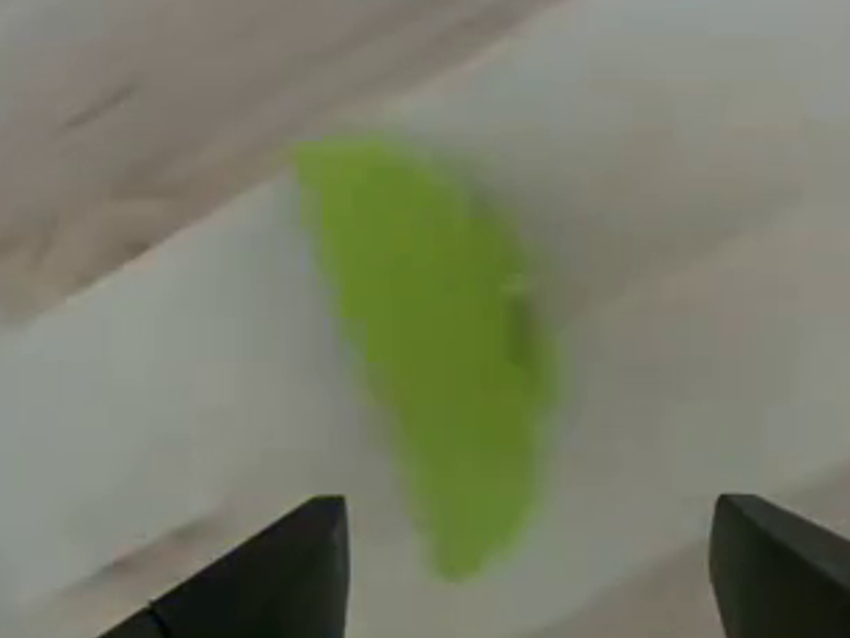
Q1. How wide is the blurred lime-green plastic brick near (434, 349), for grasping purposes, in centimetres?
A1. 2.9

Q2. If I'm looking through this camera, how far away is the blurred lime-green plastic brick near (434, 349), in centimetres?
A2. 14.8

